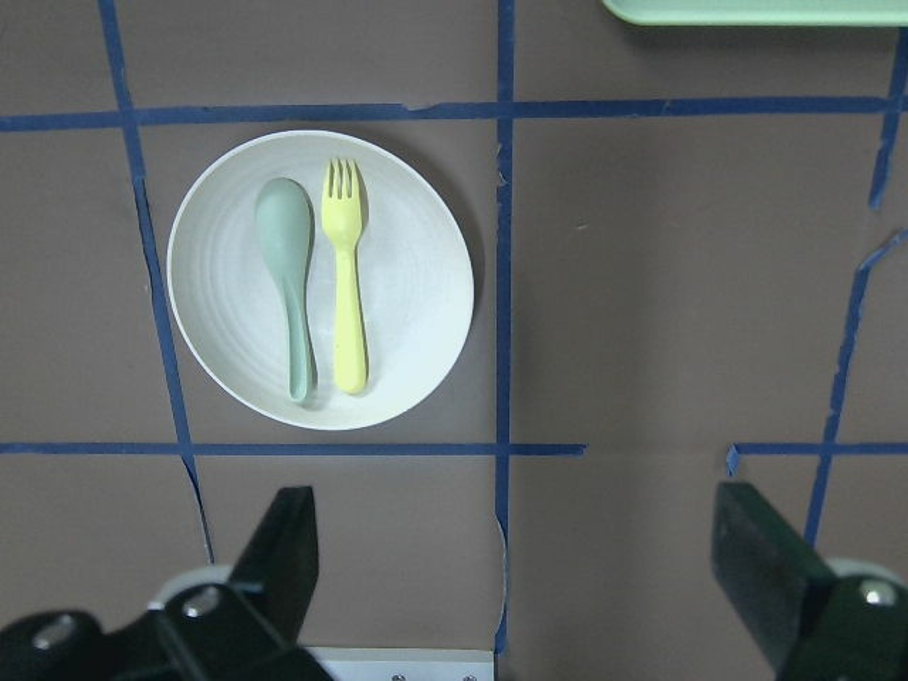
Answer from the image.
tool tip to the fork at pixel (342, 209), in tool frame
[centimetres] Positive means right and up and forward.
[-9.5, 6.5, 27.7]
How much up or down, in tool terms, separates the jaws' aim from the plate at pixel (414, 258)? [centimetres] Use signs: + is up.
3.2
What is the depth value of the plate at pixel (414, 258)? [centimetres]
44.4
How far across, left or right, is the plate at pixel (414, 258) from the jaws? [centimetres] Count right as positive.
-5.2
